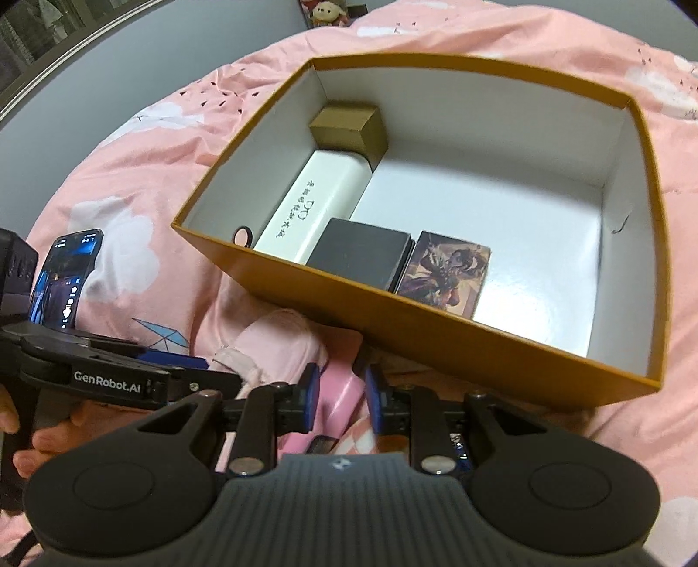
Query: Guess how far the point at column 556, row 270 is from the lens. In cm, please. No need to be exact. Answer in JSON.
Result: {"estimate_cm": 22}
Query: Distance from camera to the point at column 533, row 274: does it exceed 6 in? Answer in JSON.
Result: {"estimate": true}
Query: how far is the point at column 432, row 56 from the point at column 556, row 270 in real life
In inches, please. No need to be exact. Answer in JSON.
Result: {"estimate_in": 8}
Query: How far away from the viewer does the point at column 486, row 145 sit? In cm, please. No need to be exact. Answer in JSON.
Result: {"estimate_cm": 27}
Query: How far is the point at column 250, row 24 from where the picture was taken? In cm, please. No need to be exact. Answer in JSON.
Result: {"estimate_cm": 124}
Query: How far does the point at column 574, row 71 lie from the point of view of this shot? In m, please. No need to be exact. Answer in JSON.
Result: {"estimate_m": 0.31}
